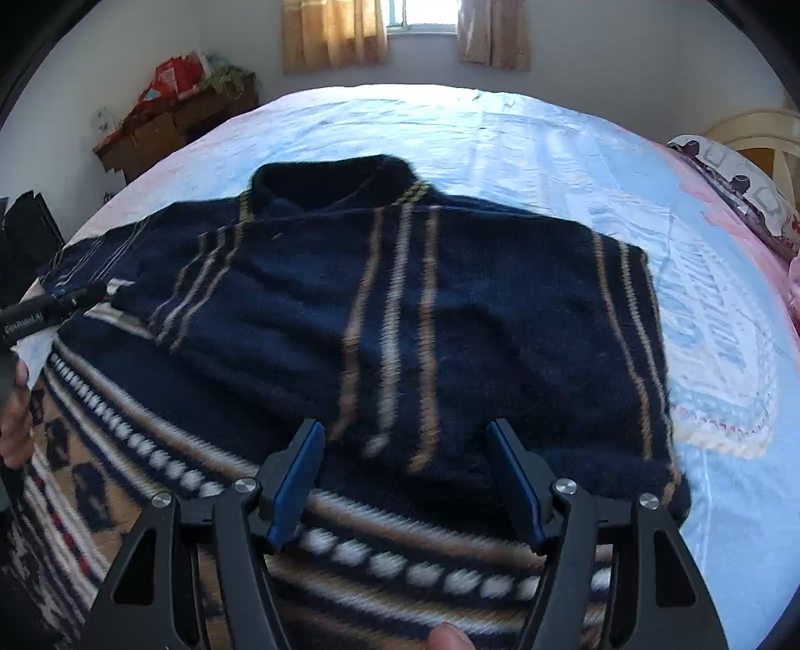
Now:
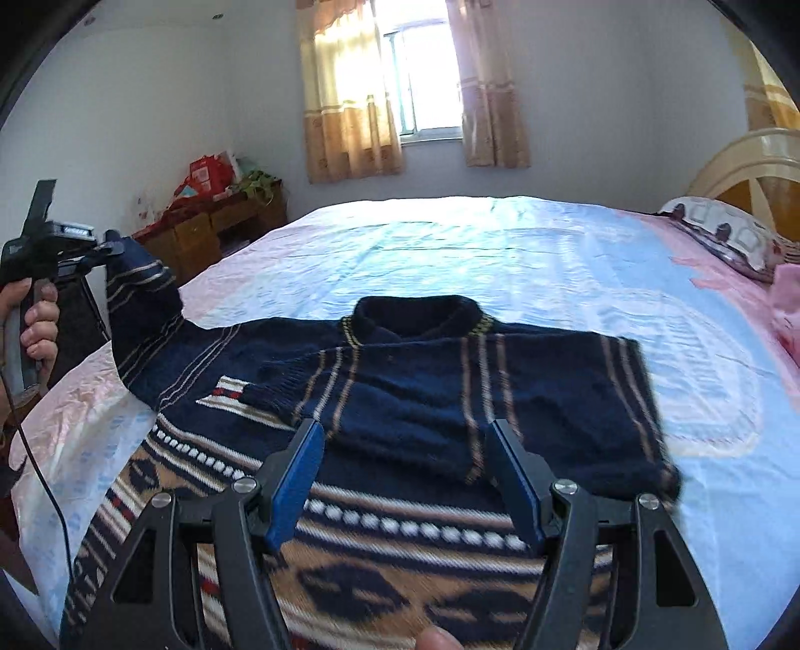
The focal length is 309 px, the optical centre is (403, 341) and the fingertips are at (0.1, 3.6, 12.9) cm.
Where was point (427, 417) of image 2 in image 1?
[294, 323]
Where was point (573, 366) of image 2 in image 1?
[542, 265]
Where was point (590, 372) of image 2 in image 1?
[570, 280]
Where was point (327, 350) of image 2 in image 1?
[210, 231]
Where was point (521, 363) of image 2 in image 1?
[458, 247]
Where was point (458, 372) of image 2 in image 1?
[361, 255]
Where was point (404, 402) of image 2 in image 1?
[272, 298]
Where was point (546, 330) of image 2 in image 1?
[510, 209]
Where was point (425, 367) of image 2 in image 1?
[317, 247]
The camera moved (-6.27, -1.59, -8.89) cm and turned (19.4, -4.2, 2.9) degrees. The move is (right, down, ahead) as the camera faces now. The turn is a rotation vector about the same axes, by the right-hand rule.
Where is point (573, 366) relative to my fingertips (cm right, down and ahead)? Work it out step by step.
Match in image 1: (542, 265)
Lens distortion: too large to triangulate
Depth by eye ≈ 24.8 cm
Right of the camera ≈ 15.4 cm
Down from the camera ≈ 2.2 cm
From the fingertips = (right, down, depth) − fingertips = (15.4, 2.2, 24.8) − (0.1, 3.6, 12.9) = (15.3, -1.4, 11.9) cm
Would the fingertips close on that exact spot? no
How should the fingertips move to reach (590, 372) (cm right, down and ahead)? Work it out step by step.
Match in image 1: (570, 280)
Lens distortion: too large to triangulate
Depth by eye ≈ 23.8 cm
Right of the camera ≈ 16.7 cm
Down from the camera ≈ 2.8 cm
From the fingertips = (right, down, depth) − fingertips = (16.7, 2.8, 23.8) − (0.1, 3.6, 12.9) = (16.6, -0.8, 10.9) cm
Would the fingertips close on that exact spot? no
